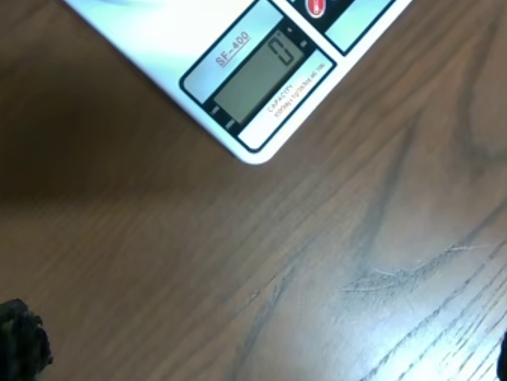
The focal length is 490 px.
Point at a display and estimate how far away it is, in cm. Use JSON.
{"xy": [278, 56], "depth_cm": 26.3}
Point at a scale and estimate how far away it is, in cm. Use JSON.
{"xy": [248, 32], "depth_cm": 26.0}
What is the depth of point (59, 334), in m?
0.26
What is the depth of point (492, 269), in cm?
28.1
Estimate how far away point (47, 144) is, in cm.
26.6
